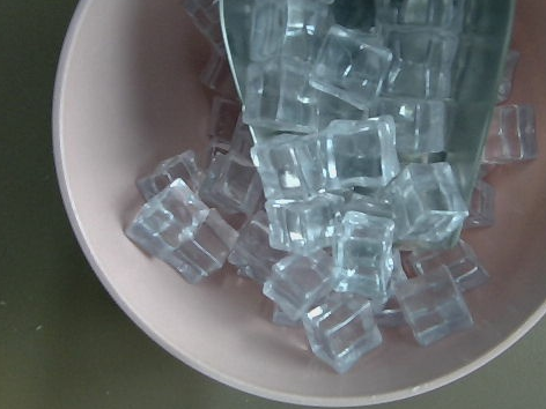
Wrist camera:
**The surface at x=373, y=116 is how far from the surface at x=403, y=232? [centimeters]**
4.6 centimeters or so.

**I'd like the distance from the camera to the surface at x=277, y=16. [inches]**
Its depth is about 7.7 inches.

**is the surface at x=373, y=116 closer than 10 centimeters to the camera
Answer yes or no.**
no

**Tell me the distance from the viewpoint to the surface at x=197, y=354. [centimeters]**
Approximately 20.7 centimeters.

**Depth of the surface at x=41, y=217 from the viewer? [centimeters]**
Depth: 30.3 centimeters.

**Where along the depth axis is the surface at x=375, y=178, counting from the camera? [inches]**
7.6 inches or so.

